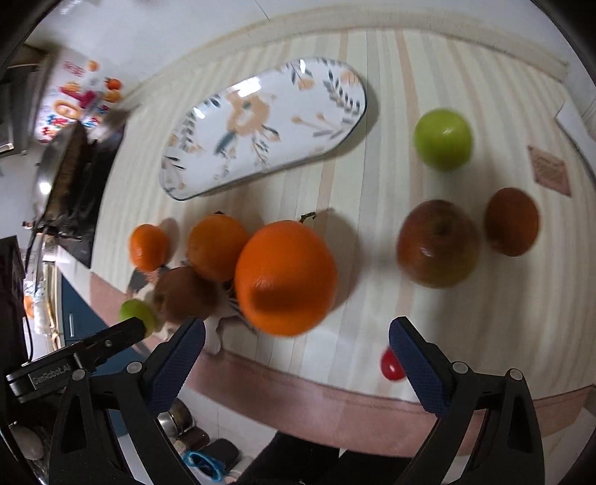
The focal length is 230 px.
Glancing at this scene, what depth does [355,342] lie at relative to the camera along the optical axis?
0.178 metres

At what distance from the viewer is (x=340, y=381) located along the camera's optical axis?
0.580ft

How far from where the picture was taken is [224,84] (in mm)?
288

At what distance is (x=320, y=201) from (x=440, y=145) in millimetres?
115

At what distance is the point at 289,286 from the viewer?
5.55 inches

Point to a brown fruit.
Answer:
(512, 222)

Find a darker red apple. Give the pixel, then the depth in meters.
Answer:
[438, 243], 0.118 meters

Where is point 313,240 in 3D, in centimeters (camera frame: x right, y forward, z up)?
(1.1, 15.2, 0.8)

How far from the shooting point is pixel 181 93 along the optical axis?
0.335 meters

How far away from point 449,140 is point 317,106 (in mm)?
143

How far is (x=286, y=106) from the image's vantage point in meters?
0.225

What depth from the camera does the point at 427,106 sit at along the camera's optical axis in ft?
0.571

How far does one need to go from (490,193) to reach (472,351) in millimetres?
139

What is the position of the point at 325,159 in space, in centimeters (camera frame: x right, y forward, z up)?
(2.8, 20.7, 9.0)

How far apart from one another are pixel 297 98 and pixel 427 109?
0.472 feet

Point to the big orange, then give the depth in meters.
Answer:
(285, 278), 0.140 meters

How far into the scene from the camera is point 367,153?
0.635 ft

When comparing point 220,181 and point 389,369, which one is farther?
point 220,181

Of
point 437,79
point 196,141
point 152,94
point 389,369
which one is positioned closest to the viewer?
point 389,369
